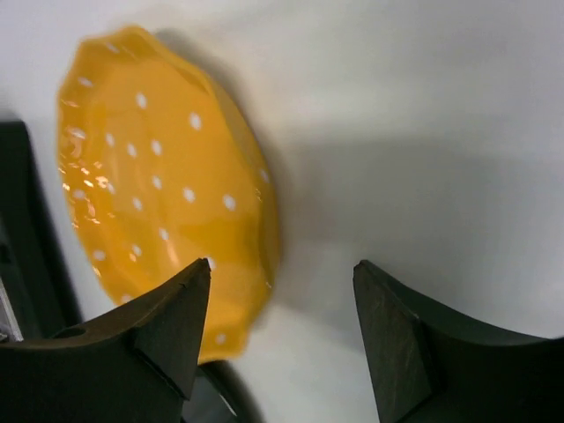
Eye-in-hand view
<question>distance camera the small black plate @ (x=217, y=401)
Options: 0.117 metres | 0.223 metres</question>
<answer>0.223 metres</answer>
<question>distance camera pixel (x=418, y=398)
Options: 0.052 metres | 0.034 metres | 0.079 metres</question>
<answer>0.079 metres</answer>
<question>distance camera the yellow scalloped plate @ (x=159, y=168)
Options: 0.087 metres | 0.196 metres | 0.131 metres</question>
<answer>0.196 metres</answer>
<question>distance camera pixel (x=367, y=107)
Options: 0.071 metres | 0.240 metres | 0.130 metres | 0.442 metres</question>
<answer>0.130 metres</answer>
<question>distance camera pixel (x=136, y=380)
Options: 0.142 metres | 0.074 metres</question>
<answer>0.074 metres</answer>
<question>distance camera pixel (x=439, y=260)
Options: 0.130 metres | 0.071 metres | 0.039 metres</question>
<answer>0.130 metres</answer>
